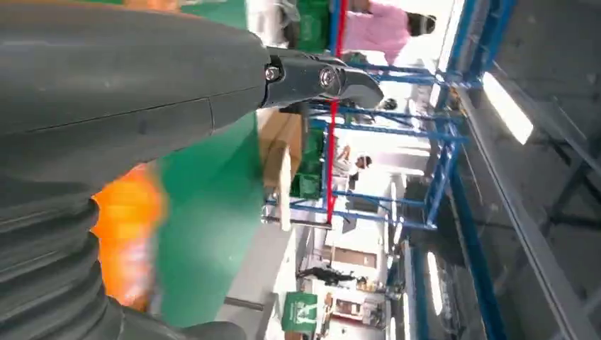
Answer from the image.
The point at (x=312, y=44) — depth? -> 228.5 centimetres
